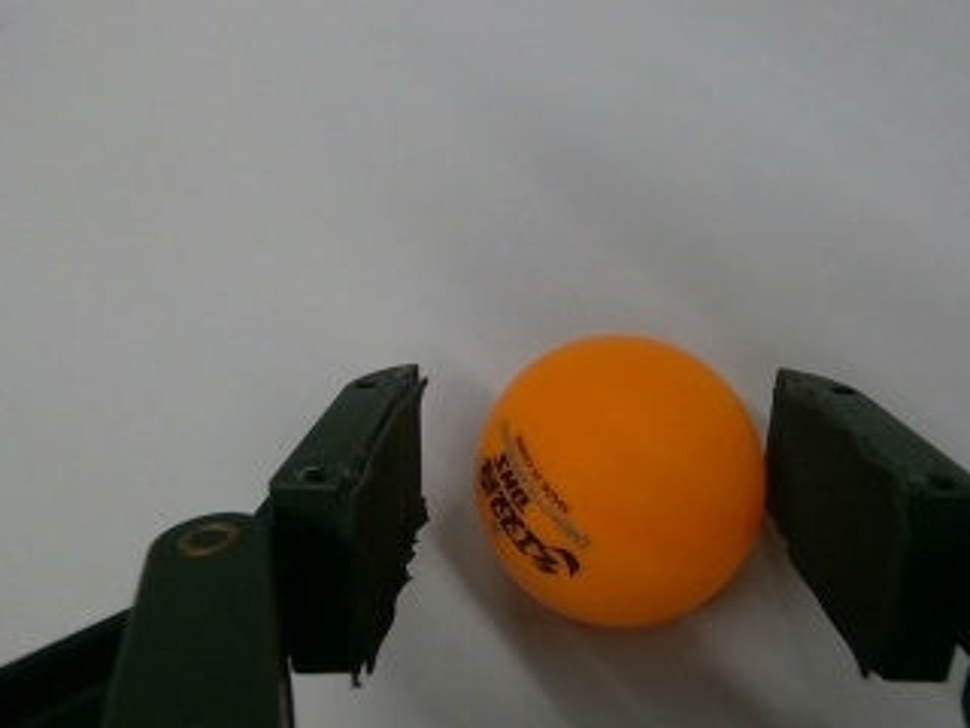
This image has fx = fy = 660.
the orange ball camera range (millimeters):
77
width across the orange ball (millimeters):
36
